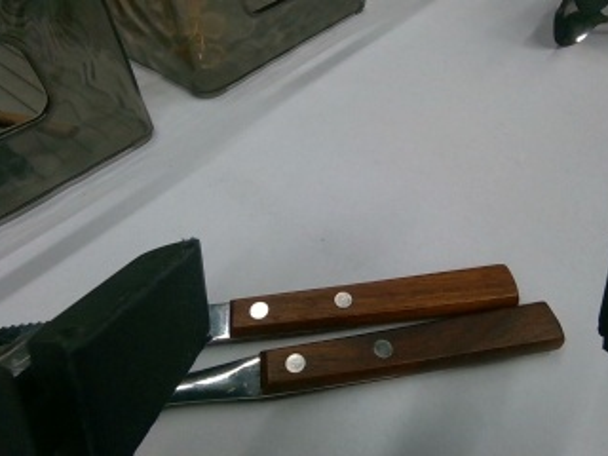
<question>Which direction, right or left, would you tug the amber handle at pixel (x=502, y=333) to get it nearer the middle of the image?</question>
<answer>Left</answer>
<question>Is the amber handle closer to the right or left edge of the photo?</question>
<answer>Right</answer>
